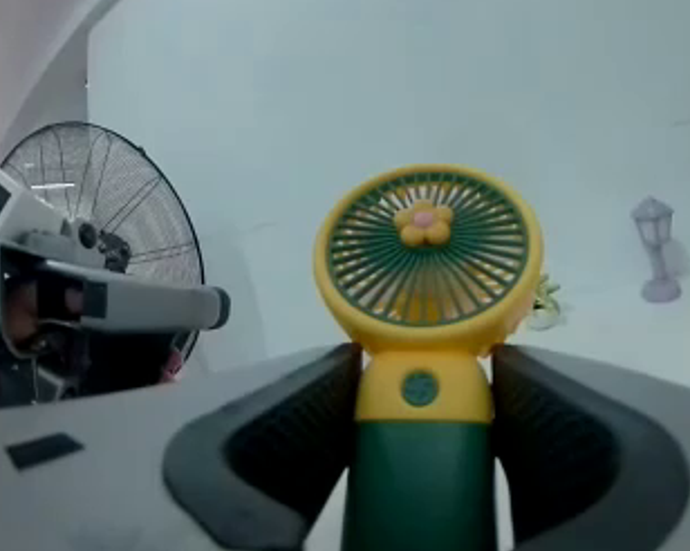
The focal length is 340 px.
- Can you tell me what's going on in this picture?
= A gripper with two dark fingers holds a small yellow and green handheld fan in front of a pale background, with a large black-rimmed fan and some equipment at the left and a small lantern-style lamp post at the right.
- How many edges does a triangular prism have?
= A triangular prism has nine edges.
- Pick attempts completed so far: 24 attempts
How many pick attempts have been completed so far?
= 24 pick attempts have been completed so far.
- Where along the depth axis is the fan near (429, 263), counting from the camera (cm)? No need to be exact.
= 10
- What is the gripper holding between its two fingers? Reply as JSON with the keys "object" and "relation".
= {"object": "handheld fan", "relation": "between the gripper fingers"}
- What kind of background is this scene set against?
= The scene is set against a plain, pale wall or backdrop.
